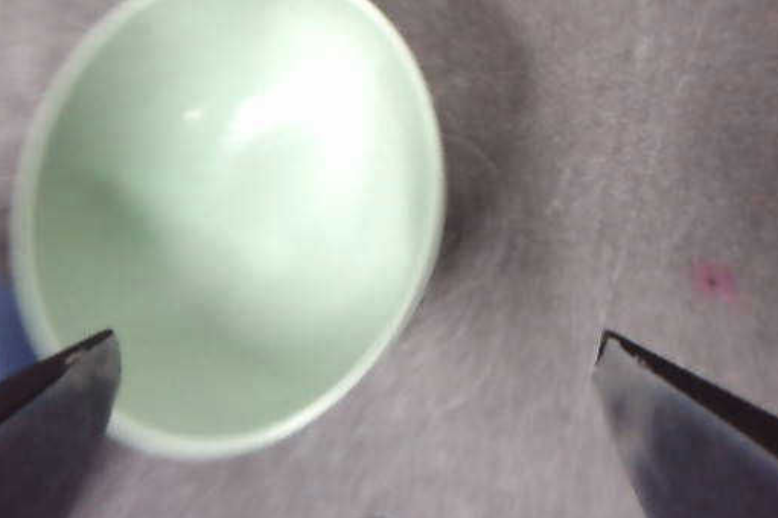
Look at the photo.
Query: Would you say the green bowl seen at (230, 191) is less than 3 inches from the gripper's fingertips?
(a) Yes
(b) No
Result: b
